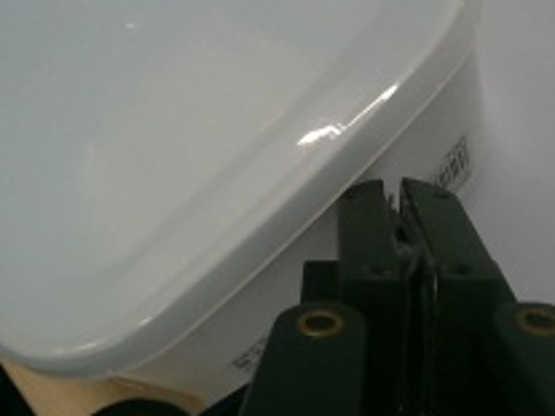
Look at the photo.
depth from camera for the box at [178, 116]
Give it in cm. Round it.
The box at [178, 116] sits about 11 centimetres away.
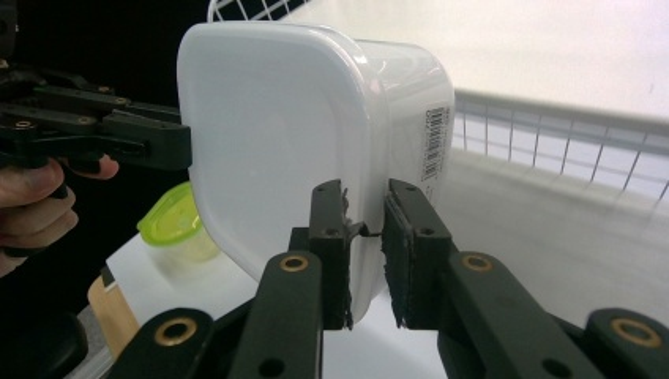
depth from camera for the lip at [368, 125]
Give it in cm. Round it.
The lip at [368, 125] sits about 10 centimetres away.
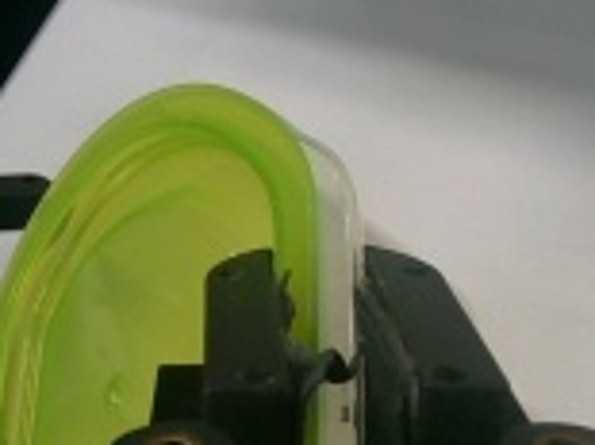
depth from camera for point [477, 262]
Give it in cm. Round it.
Point [477, 262] sits about 22 centimetres away.
